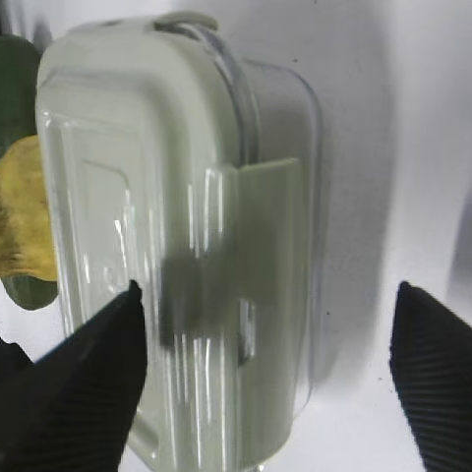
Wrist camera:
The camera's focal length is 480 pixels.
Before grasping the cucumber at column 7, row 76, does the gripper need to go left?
Yes
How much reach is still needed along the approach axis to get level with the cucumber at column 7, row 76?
~7.1 inches
